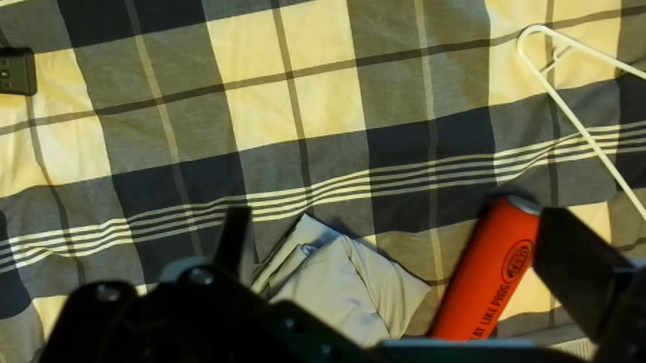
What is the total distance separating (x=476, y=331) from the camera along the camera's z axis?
0.681 m

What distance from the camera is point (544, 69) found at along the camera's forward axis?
63.4cm

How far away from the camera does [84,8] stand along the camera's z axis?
568 millimetres

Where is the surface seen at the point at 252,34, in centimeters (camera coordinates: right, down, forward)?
(-8.1, -16.7, 59.0)

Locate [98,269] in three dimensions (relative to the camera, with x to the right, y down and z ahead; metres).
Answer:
(-0.293, 0.114, 0.669)

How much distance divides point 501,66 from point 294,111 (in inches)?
9.73

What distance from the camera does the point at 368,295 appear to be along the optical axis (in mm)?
687

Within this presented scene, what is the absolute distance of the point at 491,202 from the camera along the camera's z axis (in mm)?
679

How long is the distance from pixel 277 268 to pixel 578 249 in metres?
0.550

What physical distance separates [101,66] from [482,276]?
0.518 metres

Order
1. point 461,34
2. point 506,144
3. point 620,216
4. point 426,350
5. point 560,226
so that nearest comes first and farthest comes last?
point 426,350 < point 560,226 < point 461,34 < point 506,144 < point 620,216

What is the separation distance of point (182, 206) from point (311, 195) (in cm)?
16.4

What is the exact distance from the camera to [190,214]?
0.658 metres

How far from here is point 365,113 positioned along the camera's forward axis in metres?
0.628

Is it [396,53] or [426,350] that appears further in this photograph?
[396,53]

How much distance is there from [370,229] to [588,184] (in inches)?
10.97

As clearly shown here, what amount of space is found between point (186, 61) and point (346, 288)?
33.7cm

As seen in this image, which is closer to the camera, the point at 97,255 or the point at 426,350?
the point at 426,350

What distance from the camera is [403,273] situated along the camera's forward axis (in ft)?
2.321

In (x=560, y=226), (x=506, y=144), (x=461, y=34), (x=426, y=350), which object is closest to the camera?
(x=426, y=350)

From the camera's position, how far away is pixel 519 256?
2.111ft

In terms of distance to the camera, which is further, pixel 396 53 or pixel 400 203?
pixel 400 203

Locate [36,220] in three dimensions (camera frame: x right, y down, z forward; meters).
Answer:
(-0.361, 0.049, 0.642)
